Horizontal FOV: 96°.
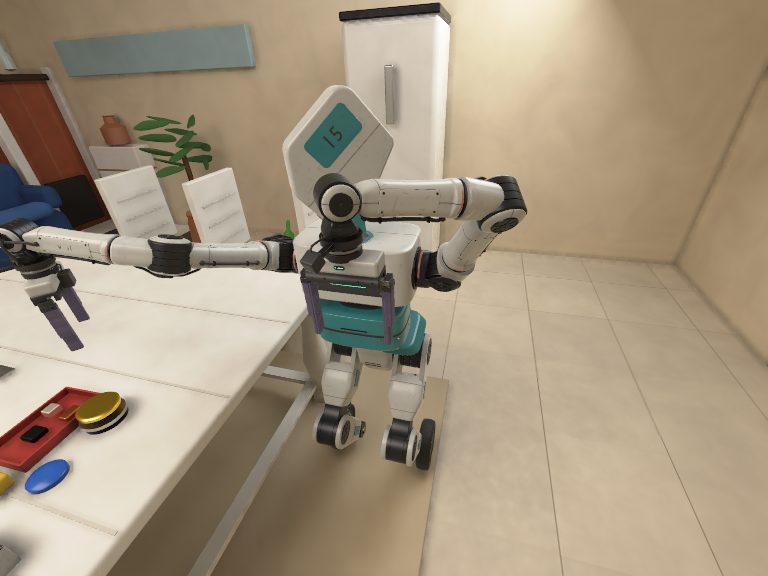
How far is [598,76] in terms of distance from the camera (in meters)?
2.464

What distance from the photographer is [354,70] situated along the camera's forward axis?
2.336 m

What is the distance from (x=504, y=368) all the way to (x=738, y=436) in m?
1.058

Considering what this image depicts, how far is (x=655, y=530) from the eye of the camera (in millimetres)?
1294

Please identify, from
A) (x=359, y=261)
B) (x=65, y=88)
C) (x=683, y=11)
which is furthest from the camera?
(x=65, y=88)

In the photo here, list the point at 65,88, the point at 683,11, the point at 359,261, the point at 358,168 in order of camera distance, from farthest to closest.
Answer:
the point at 65,88
the point at 683,11
the point at 358,168
the point at 359,261

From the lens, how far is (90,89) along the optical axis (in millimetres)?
3625

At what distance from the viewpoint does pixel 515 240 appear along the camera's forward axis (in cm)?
324.1

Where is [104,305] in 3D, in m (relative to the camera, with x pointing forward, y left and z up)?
(1.400, 1.140, -0.071)

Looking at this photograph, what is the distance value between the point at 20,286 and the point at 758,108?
14.176 feet

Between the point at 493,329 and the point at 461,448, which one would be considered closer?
the point at 461,448

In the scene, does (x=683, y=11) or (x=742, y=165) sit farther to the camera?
(x=742, y=165)

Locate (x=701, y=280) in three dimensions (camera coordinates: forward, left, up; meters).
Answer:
(2.611, -2.415, 0.057)

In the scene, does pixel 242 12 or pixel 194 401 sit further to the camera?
pixel 242 12

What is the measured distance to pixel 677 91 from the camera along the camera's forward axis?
7.848 feet

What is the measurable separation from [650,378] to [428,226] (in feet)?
5.703

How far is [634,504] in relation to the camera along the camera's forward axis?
137.3 centimetres

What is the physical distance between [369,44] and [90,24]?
302.9 centimetres

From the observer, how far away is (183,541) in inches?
51.25

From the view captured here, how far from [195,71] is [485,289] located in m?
3.332

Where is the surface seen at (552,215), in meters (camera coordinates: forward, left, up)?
(3.037, -1.490, 0.641)

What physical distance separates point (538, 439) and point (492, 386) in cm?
35.5

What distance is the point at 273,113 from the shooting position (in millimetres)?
3234
